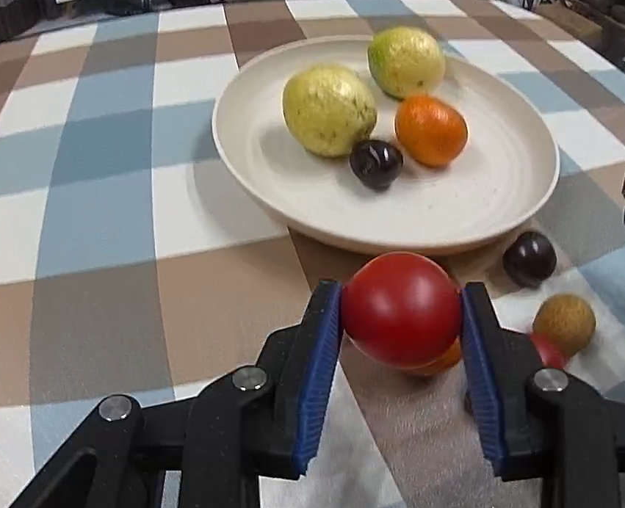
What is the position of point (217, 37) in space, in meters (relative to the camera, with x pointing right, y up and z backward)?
(-0.100, 0.202, -0.395)

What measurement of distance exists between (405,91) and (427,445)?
0.795ft

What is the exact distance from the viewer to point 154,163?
275mm

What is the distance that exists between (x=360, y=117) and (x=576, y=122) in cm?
21.8

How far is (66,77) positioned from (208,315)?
0.28m

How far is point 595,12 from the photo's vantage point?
1356 millimetres

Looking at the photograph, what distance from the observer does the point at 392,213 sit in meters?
0.25

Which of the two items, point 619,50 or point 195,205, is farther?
point 619,50

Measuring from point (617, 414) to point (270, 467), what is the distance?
6.4 cm

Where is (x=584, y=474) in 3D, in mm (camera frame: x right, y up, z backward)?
(37, -35, -53)

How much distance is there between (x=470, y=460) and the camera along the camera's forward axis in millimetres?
165

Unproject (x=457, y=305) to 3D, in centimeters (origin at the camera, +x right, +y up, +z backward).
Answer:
(3.9, -1.5, -11.9)

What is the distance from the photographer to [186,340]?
0.20m

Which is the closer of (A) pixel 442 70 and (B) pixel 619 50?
(A) pixel 442 70

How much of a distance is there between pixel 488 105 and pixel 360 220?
156 mm

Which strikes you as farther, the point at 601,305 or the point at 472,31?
the point at 472,31

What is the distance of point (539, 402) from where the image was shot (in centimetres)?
7.1

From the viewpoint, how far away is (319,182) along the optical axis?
26.7 centimetres

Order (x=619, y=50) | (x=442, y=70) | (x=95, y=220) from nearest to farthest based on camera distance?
(x=95, y=220) < (x=442, y=70) < (x=619, y=50)

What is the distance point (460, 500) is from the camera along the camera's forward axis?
0.15 meters

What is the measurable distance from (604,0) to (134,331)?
1.95 metres

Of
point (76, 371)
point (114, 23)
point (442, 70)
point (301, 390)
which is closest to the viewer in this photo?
point (301, 390)

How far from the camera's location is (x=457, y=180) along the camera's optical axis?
0.885ft
